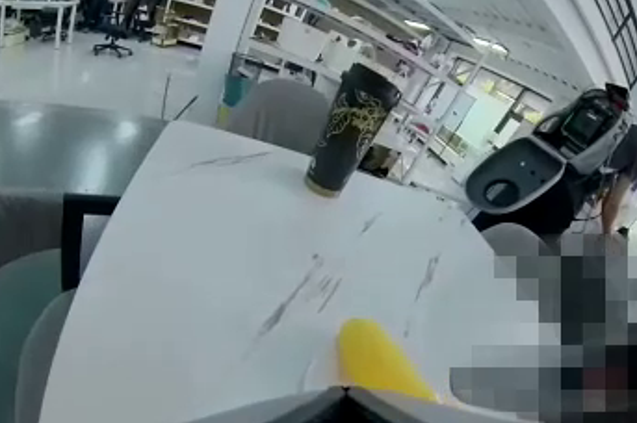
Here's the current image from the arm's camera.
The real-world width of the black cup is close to 67mm.
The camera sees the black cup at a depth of 362mm.
